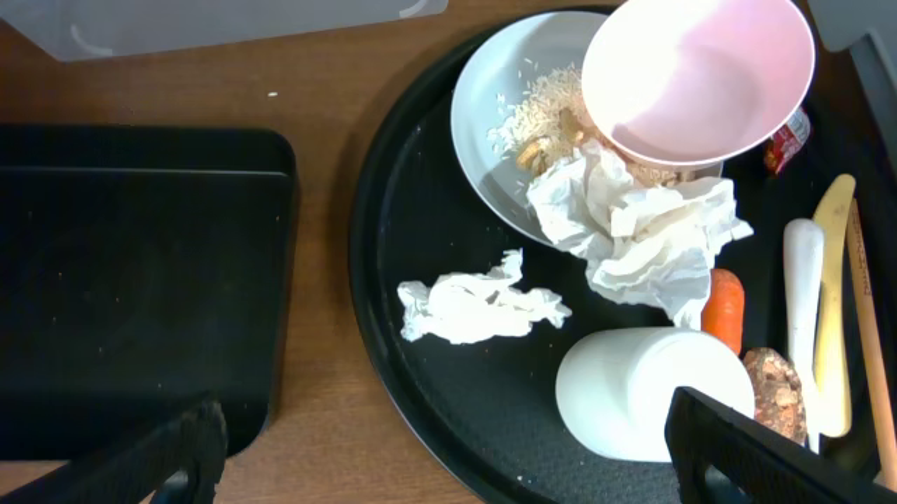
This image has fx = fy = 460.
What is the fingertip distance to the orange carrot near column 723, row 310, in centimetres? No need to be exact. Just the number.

23

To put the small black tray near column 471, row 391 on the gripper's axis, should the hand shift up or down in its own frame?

down

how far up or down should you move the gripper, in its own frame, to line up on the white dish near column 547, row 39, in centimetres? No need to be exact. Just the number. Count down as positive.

-7

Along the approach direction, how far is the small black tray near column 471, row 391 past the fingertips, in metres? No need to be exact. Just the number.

0.14

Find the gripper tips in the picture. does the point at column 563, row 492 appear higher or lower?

lower

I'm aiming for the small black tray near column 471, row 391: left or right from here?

right

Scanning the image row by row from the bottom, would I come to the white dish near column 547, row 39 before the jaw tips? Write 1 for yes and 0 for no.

0

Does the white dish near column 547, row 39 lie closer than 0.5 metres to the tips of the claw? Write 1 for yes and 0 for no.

1

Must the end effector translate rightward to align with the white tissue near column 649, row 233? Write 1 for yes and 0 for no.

1

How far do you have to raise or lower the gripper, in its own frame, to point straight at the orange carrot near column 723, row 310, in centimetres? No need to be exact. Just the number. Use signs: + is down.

7

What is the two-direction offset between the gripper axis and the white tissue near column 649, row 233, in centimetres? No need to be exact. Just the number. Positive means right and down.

[11, 3]

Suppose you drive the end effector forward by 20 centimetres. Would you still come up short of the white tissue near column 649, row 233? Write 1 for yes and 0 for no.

0

